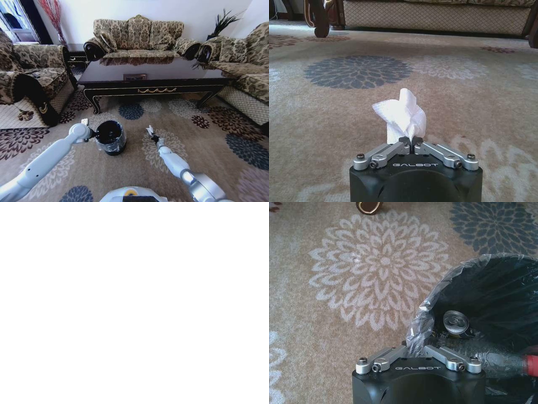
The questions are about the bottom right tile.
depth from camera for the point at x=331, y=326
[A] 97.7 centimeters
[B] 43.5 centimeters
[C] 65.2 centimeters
[B] 43.5 centimeters
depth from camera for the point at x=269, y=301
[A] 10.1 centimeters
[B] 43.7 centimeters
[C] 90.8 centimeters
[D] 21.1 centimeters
[B] 43.7 centimeters
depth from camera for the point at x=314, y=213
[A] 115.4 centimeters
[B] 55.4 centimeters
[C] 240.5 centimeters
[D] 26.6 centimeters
[B] 55.4 centimeters
